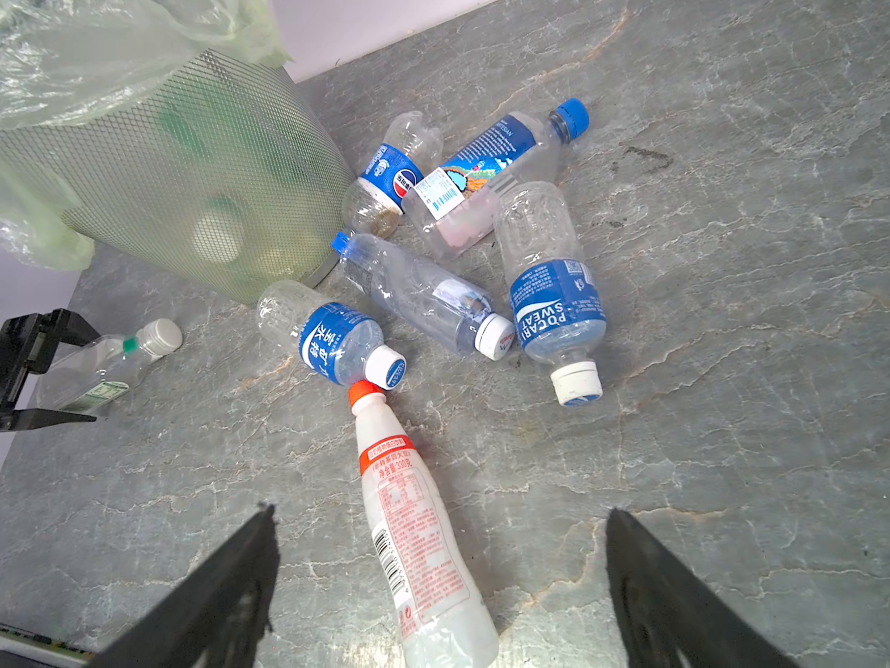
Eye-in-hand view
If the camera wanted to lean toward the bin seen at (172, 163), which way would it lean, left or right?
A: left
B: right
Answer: A
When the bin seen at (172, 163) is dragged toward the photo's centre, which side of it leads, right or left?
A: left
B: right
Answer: B
